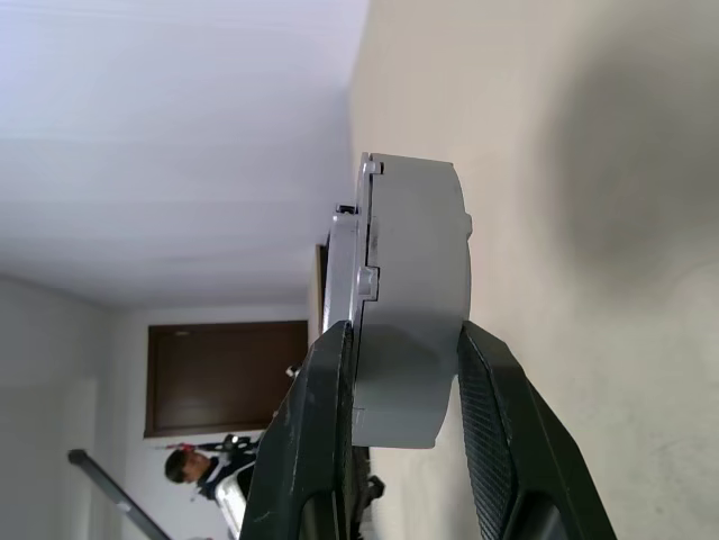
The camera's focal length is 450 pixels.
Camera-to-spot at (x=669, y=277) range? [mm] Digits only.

143

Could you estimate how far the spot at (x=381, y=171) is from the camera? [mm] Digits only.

109

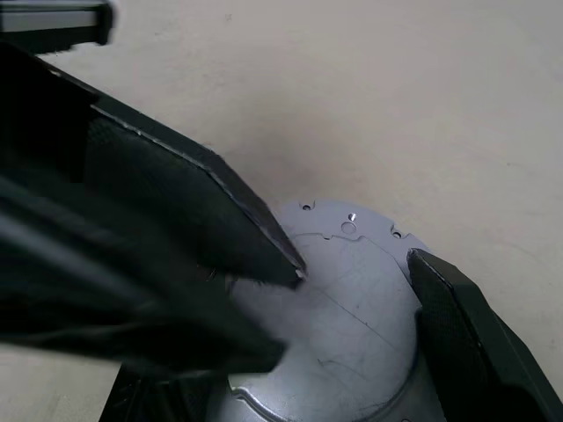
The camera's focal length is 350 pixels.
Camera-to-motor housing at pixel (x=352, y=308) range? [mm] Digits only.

88

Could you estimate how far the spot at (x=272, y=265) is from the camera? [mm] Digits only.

83

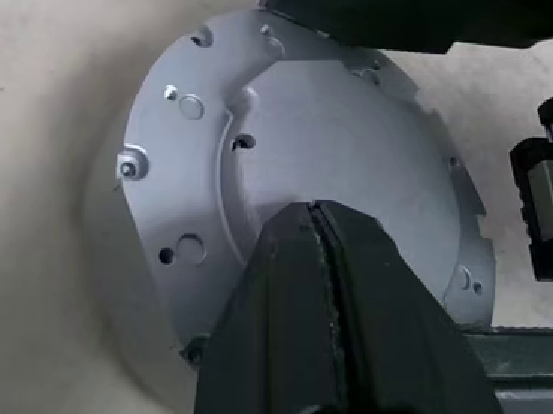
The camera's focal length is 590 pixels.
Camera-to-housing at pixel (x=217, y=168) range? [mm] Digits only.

108

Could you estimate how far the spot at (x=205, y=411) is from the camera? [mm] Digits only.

62

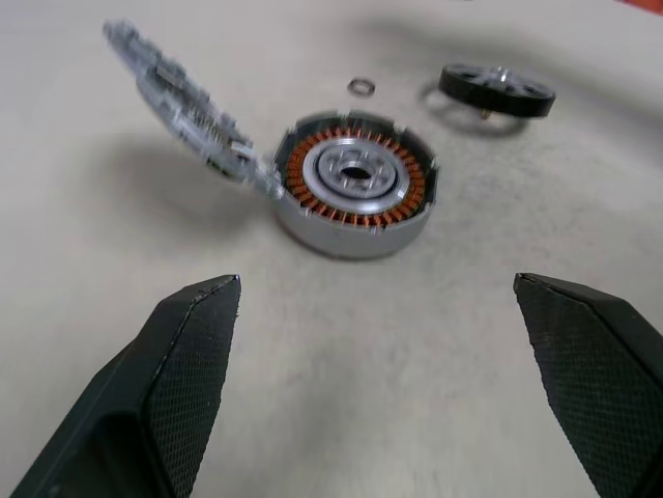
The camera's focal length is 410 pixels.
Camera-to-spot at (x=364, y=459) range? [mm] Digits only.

122

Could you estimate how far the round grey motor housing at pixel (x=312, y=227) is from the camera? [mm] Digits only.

164

